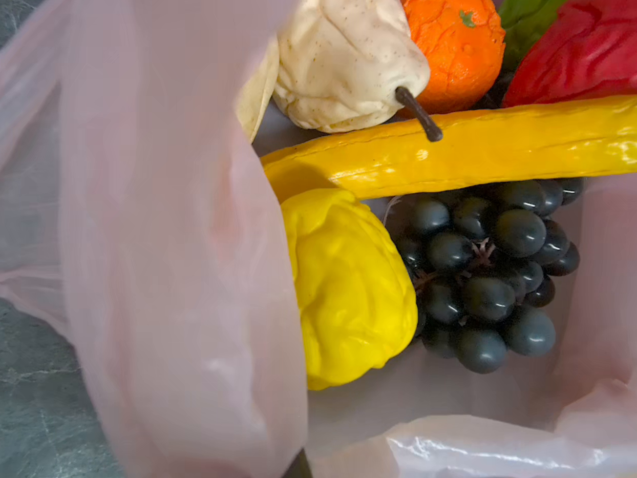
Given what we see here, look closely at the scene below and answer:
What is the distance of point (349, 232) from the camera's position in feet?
0.382

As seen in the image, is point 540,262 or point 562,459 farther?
point 540,262

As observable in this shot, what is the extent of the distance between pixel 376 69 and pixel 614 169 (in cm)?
9.7

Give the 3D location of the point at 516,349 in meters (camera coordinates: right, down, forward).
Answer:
(0.072, 0.038, 0.143)

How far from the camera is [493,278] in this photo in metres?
0.148

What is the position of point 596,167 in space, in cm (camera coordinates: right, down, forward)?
(10.3, -2.6, 14.7)

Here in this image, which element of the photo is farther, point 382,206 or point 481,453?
point 382,206

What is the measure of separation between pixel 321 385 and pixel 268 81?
4.05 inches

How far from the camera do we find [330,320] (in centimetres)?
11.0

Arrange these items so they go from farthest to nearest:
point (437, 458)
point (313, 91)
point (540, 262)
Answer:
point (540, 262)
point (313, 91)
point (437, 458)

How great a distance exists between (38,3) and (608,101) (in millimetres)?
241

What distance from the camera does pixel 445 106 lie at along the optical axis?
16.9 cm

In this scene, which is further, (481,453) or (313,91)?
(313,91)

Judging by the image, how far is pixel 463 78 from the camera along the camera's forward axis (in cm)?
16.6

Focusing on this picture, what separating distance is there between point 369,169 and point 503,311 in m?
0.071

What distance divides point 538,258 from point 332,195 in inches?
3.69

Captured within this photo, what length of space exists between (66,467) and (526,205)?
207 millimetres

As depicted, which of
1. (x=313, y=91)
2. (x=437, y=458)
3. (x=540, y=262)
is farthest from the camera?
(x=540, y=262)

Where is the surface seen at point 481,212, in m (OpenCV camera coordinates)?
(0.067, -0.011, 0.158)

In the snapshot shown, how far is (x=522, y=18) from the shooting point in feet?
0.595

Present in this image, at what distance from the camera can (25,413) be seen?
0.119 meters

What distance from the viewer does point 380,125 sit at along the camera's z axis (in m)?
0.142

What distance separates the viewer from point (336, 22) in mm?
127
